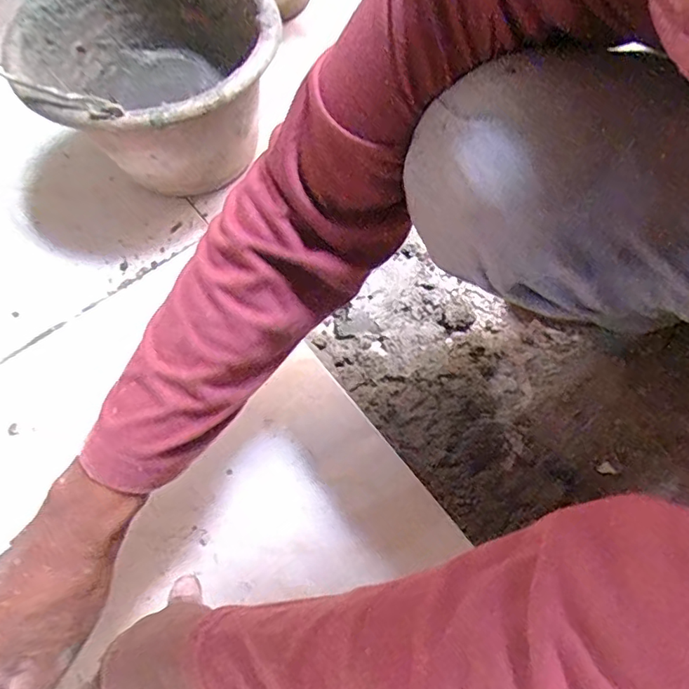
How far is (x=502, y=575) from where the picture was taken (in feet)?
0.681

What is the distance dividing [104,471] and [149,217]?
1.240ft

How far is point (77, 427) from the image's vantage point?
0.545 m

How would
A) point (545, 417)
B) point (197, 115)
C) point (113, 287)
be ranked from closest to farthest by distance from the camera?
point (197, 115) → point (545, 417) → point (113, 287)

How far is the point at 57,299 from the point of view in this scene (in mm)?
577

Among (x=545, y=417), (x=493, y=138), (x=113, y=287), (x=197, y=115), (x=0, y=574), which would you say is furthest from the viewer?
(x=113, y=287)

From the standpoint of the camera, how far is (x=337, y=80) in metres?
0.268

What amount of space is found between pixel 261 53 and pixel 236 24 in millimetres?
142

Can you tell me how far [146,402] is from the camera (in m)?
0.330

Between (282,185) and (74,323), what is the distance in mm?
373

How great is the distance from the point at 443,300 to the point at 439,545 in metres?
0.259

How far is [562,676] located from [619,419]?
433 mm

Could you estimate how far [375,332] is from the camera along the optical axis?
58.9 centimetres

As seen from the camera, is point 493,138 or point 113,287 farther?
point 113,287

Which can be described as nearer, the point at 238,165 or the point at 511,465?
the point at 511,465

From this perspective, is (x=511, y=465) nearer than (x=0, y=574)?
No

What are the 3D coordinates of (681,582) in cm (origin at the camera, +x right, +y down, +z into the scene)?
(8.7, 6.1, 13.8)

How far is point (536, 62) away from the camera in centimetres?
24.7

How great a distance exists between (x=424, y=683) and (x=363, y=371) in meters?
0.394

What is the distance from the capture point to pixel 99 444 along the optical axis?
1.091 feet

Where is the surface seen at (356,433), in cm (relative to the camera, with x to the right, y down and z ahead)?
(1.2, 8.2, 50.2)

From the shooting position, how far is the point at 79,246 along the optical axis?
624mm

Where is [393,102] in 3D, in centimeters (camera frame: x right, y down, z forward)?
(2.4, -11.6, 25.5)
